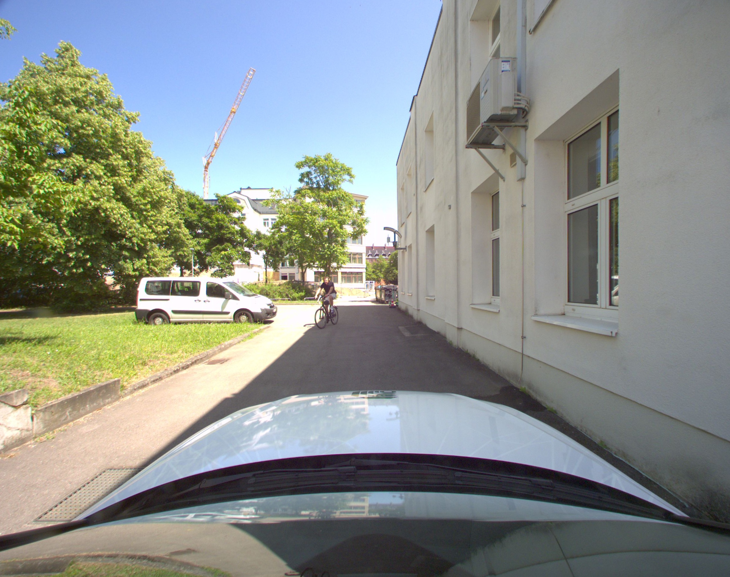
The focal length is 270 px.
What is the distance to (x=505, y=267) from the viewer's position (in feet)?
13.9

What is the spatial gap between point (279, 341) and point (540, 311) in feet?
20.9

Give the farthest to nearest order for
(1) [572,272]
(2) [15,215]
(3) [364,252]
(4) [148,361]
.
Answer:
(3) [364,252] > (4) [148,361] > (2) [15,215] > (1) [572,272]

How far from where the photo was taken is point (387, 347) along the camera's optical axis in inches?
257

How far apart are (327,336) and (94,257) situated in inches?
556

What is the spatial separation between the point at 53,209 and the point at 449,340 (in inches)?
313

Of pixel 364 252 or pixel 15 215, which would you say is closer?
pixel 15 215

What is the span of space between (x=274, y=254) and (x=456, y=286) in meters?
24.4

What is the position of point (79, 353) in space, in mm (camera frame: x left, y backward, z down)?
(5271, -4957, 1195)

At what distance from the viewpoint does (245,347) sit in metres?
6.98

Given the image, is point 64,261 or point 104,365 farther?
point 64,261

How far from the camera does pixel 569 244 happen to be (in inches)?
143

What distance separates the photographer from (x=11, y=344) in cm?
486

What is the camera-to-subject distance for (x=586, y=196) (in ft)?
10.4

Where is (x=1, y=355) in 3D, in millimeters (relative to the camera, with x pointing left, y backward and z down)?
(5566, -4123, 1025)

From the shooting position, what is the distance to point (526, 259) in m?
3.69

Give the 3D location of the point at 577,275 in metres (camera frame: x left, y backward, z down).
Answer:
(-2.79, -3.68, -0.15)

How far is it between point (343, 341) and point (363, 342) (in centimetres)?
60

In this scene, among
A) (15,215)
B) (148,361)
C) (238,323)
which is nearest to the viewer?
(15,215)

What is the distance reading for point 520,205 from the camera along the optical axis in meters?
3.82

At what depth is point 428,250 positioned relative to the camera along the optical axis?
9563 mm

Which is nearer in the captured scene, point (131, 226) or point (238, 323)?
point (238, 323)

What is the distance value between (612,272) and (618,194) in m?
0.67
